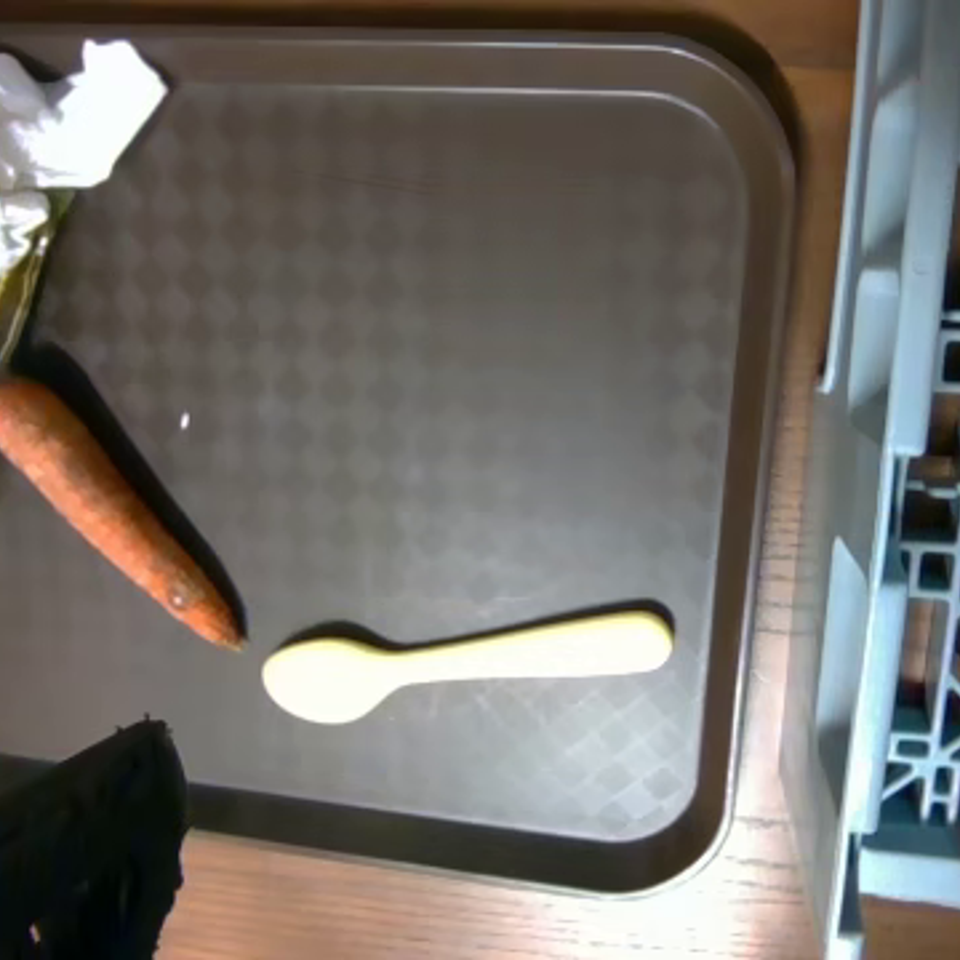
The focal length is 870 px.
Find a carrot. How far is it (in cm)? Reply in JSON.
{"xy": [46, 441], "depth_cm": 30.3}
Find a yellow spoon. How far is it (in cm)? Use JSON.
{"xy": [329, 678], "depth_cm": 32.9}
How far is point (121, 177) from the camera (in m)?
0.301
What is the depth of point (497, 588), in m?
0.316
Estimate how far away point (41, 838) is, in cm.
7.4
